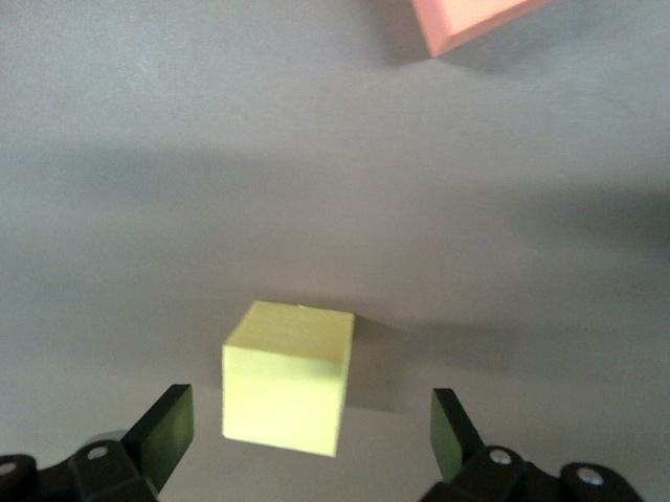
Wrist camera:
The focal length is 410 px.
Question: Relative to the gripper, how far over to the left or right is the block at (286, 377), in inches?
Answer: left by 0.6 inches

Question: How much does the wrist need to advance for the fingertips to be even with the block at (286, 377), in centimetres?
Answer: 4.4 centimetres

